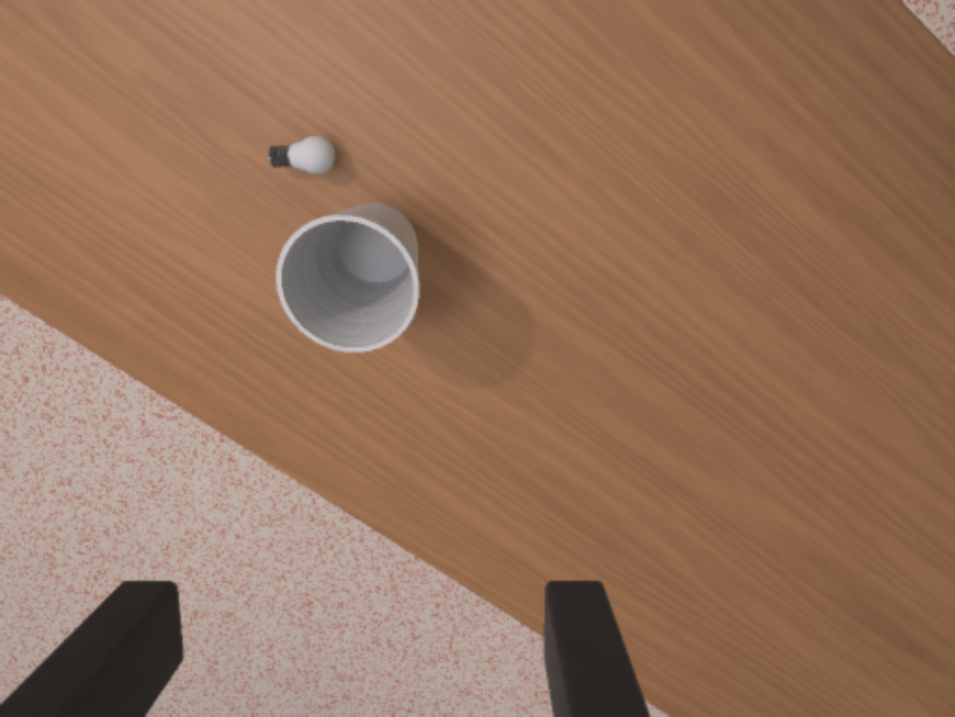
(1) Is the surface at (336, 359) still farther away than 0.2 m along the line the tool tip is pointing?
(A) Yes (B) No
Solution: (A) Yes
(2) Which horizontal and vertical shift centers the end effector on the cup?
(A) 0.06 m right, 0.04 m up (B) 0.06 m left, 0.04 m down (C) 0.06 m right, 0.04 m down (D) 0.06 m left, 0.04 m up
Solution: (D) 0.06 m left, 0.04 m up
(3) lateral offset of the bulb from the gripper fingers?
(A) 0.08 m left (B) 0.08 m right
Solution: (A) 0.08 m left
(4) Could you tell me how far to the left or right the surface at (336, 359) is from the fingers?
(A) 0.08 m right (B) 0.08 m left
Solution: (B) 0.08 m left
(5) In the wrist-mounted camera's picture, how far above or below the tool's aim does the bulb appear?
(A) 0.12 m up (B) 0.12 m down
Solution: (A) 0.12 m up
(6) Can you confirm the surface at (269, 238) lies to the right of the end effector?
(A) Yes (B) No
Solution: (B) No
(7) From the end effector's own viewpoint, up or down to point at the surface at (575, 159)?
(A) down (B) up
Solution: (B) up
